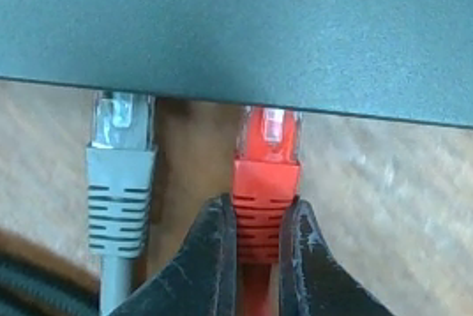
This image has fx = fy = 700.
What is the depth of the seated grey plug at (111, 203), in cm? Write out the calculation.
Physical size ≈ 1.2 cm
Edge pixels: (88, 201), (149, 208)
Size in the image = √((149 - 88)² + (208 - 201)²) = 61 px
Distance = focal length · physical size / size in the image = 700 · 1.2 / 61 = 13.8 cm
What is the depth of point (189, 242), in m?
0.115
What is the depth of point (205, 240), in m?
0.117
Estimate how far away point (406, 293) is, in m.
0.159
